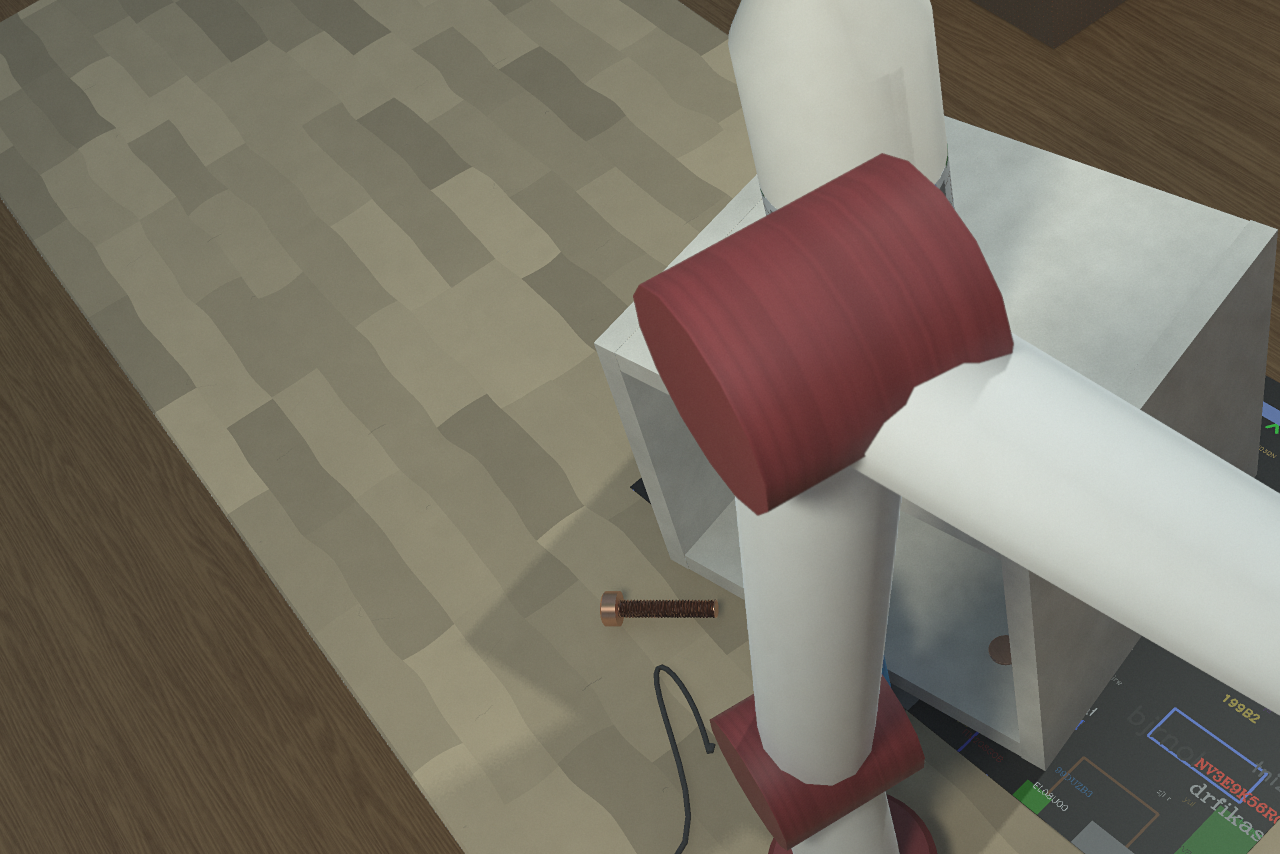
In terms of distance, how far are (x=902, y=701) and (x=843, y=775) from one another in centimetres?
24.3

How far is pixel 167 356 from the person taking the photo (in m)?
1.375

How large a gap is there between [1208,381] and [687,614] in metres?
0.352

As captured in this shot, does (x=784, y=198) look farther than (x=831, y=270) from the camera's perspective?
Yes

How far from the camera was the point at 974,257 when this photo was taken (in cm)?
45.0

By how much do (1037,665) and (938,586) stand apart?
165mm

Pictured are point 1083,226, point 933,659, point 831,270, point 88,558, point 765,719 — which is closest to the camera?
point 831,270

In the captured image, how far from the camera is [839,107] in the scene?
72.1 cm

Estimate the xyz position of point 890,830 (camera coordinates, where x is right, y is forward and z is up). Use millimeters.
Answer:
(130, 898, -209)

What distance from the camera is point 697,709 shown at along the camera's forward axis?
1.063 metres

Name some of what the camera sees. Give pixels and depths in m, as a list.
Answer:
- bolt [651, 608]: 1.102 m

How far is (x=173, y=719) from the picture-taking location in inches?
76.38

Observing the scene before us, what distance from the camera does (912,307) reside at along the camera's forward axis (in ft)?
1.469

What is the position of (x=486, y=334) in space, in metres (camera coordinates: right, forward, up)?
(-0.116, 1.313, 0.070)

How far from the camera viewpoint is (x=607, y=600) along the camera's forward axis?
1.105 metres

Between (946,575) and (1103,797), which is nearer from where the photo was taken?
(1103,797)

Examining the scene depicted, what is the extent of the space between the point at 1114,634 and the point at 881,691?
0.232 meters

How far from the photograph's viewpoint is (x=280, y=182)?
1.484 meters
